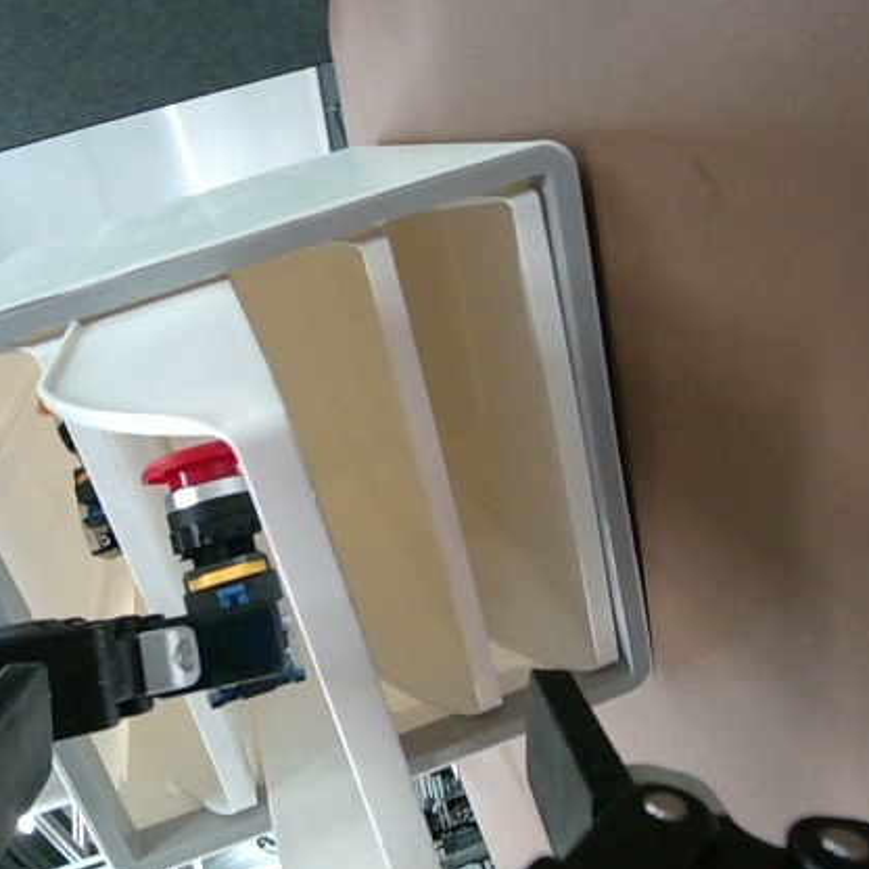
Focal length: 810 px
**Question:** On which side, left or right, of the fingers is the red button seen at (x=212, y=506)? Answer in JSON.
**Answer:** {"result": "left"}

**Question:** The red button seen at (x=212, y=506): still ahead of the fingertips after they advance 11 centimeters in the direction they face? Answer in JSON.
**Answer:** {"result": true}

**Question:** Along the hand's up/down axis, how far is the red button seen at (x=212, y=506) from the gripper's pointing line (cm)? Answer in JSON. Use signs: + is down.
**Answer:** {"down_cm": -1.3}

